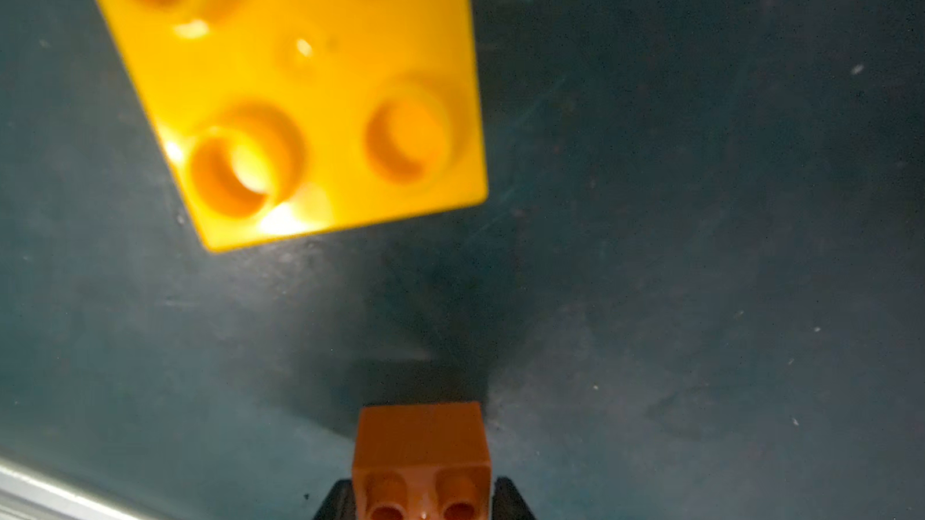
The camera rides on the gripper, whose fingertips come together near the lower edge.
1. Current distance from fingertips to the orange brick at x=420, y=440? (Unit: inches) Digits only.
0.6
